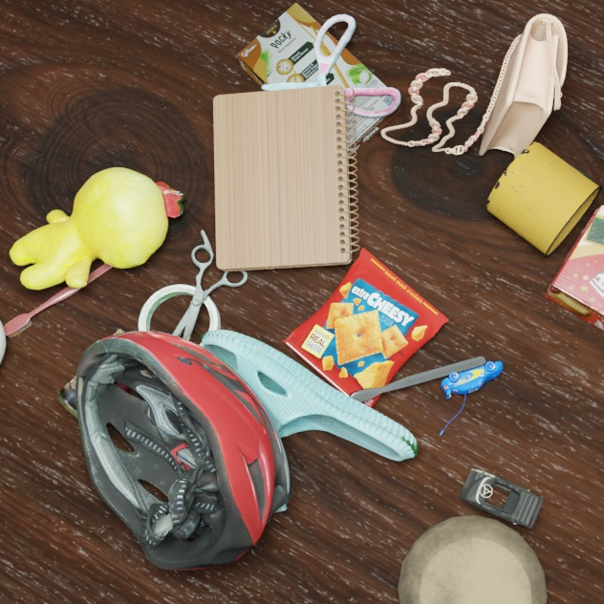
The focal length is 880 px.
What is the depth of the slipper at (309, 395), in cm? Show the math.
Opposite edges: (202, 336), (407, 459)
Physical size across the line of sight ≈ 26.4 cm
Size in pixels = √((407 − 202)² + (459 − 336)²) = 239 px
Distance = focal length × physical size / size in pixels = 880 × 26.4 / 239 = 97.2 cm
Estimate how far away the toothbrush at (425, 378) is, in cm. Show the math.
Opposite edges: (353, 399), (486, 359)
Physical size across the line of sight ≈ 15.7 cm
Size in pixels = √((486 − 353)² + (399 − 359)²) = 139 px
Distance = focal length × physical size / size in pixels = 880 × 15.7 / 139 = 99.4 cm
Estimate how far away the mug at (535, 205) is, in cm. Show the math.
Opposite edges: (505, 169), (577, 223)
Physical size across the line of sight ≈ 10.3 cm
Size in pixels = √((577 − 505)² + (223 − 169)²) = 90 px
Distance = focal length × physical size / size in pixels = 880 × 10.3 / 90 = 100.7 cm
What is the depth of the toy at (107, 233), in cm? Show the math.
Opposite edges: (34, 290), (160, 183)
Physical size across the line of sight ≈ 19.4 cm
Size in pixels = √((160 − 34)² + (290 − 183)²) = 165 px
Distance = focal length × physical size / size in pixels = 880 × 19.4 / 165 = 103.5 cm
